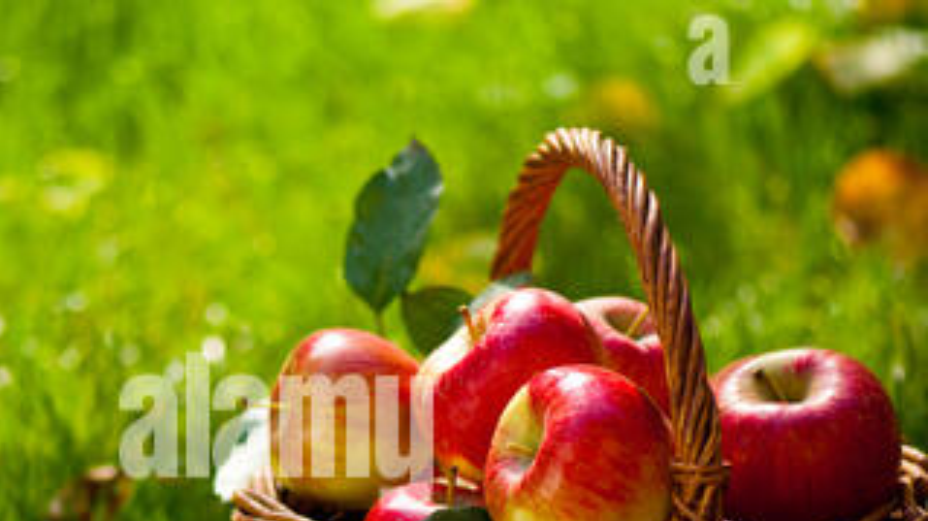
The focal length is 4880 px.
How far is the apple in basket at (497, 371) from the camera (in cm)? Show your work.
Opposite edges: (437, 470), (587, 321)
True span ≈ 9.0 cm
Span in pixels = √((587 - 437)² + (470 - 321)²) = 211 px
Depth = focal length × true span / span in pixels = 4880 × 9.0 / 211 = 208.2 cm
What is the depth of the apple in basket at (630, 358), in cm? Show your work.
Opposite edges: (607, 296), (666, 415)
True span ≈ 5.7 cm
Span in pixels = √((666 - 607)² + (415 - 296)²) = 133 px
Depth = focal length × true span / span in pixels = 4880 × 5.7 / 133 = 209.1 cm
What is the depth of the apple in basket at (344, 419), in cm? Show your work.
Opposite edges: (344, 327), (344, 510)
True span ≈ 8.0 cm
Span in pixels = 510 - 327 = 183 px
Depth = focal length × true span / span in pixels = 4880 × 8.0 / 183 = 213.3 cm
